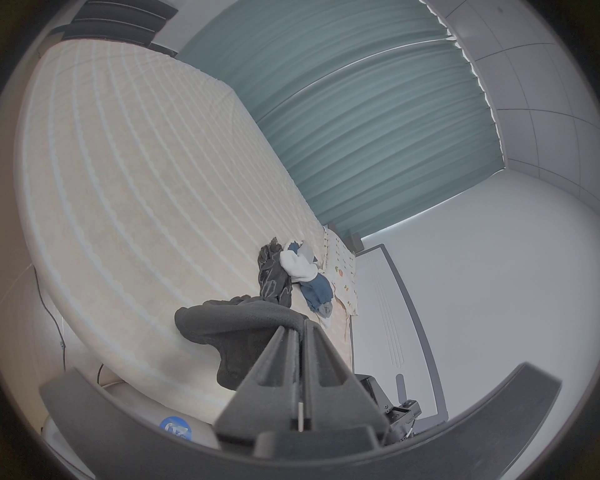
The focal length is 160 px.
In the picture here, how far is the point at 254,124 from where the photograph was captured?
1093mm

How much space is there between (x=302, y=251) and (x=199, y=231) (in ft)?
1.359

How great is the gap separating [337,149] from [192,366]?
1.744m

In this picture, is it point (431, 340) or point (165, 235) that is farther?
point (431, 340)

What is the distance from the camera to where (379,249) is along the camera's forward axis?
1.450m

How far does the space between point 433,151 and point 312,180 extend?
4.344 ft

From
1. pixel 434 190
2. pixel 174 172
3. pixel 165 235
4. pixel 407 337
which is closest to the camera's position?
pixel 165 235

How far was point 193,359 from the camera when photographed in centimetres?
23.0

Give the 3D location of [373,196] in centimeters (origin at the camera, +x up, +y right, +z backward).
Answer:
(46.0, 78.9, -160.6)

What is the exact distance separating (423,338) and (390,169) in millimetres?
1482

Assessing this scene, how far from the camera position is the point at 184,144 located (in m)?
0.410

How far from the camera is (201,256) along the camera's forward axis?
1.162 feet

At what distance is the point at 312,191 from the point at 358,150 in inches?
24.56

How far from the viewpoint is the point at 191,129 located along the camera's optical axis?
45.8 centimetres

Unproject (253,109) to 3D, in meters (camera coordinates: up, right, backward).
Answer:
(1.310, -0.456, -1.321)

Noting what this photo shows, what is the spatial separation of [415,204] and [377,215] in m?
0.470

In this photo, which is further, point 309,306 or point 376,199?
point 376,199

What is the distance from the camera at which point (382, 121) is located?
1.213 metres

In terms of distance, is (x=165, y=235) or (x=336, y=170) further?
(x=336, y=170)

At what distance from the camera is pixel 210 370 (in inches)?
9.66

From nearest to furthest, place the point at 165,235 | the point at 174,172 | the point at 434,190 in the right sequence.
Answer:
1. the point at 165,235
2. the point at 174,172
3. the point at 434,190

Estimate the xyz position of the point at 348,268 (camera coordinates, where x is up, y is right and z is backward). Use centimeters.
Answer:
(-23.3, 39.3, -126.5)

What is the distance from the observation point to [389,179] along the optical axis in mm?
1479
